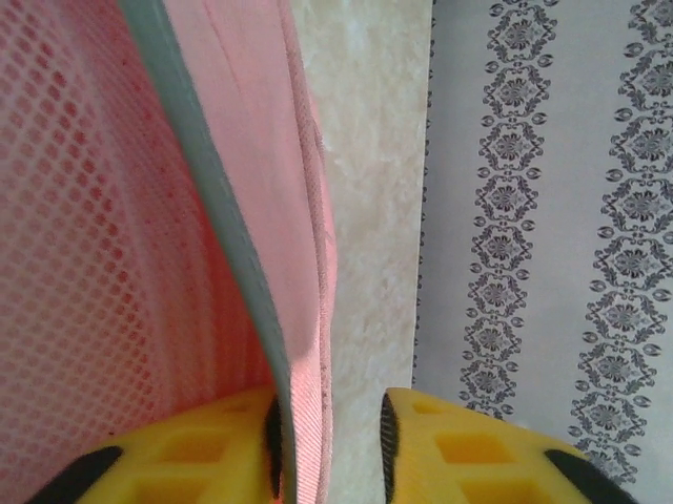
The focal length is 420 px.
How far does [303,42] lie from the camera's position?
278 mm

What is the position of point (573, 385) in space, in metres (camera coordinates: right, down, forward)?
(0.285, 0.152, 0.479)

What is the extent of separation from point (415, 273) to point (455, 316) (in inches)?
4.47

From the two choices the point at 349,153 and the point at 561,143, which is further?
the point at 561,143

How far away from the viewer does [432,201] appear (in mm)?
540

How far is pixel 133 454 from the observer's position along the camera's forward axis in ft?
0.205

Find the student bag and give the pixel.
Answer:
(105, 263)

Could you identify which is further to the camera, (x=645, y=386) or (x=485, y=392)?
(x=485, y=392)

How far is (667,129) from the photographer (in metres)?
0.392

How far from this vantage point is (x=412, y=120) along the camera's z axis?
1.391 ft

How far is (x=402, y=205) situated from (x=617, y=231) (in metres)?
0.228

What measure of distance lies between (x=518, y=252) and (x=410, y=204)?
0.153 meters

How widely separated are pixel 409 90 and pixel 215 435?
0.402 meters

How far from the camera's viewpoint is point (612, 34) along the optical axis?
1.325 feet

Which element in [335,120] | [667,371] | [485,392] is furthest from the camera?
[485,392]

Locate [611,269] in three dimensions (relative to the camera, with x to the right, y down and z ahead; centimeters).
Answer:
(30.1, 1.5, 43.7)

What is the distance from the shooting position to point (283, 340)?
75mm

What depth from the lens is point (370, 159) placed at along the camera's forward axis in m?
0.368
